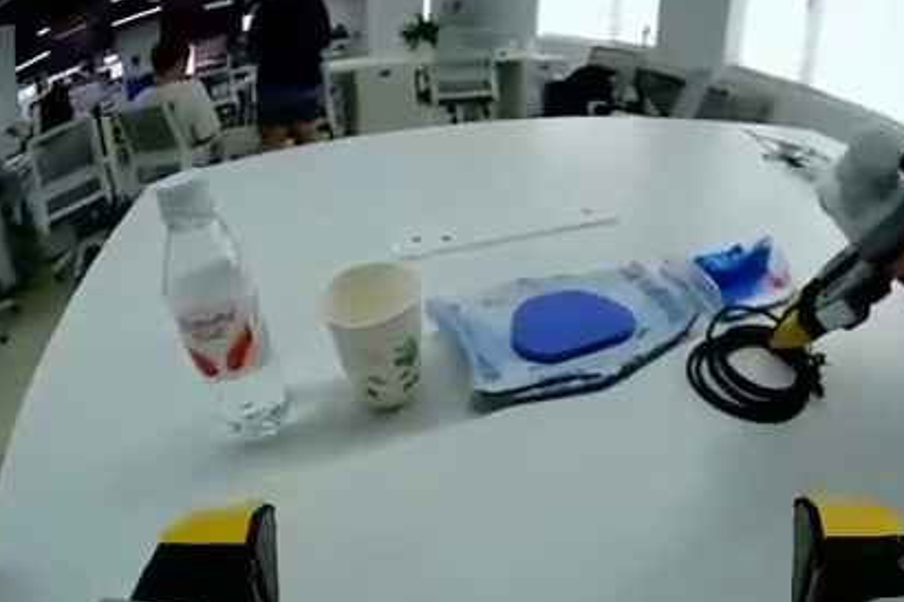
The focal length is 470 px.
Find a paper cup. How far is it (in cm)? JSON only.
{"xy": [373, 305], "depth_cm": 31.1}
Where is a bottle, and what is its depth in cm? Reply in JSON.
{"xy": [212, 294], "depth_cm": 21.0}
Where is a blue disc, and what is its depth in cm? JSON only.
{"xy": [558, 327], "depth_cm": 37.2}
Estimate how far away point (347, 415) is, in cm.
30.0
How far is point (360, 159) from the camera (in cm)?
78.0
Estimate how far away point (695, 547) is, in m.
0.228
